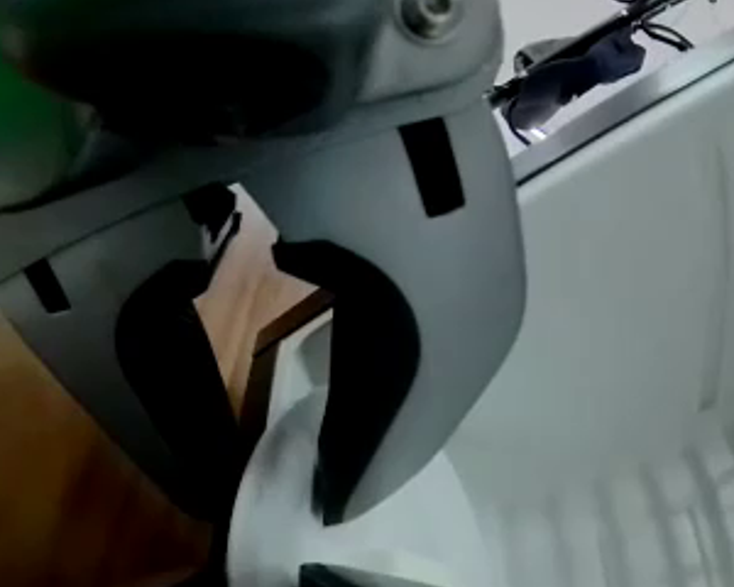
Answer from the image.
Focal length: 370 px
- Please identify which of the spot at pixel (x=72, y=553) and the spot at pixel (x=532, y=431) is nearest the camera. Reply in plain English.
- Should be the spot at pixel (x=72, y=553).
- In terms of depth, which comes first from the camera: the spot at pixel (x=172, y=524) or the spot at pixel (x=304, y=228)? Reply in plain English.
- Going with the spot at pixel (x=304, y=228).
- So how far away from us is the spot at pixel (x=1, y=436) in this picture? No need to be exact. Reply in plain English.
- Depth: 8 cm.
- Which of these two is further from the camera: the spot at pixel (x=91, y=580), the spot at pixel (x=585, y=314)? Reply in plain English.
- Farther: the spot at pixel (x=585, y=314)
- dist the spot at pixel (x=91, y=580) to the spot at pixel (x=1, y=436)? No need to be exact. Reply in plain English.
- Somewhere around 7 cm.
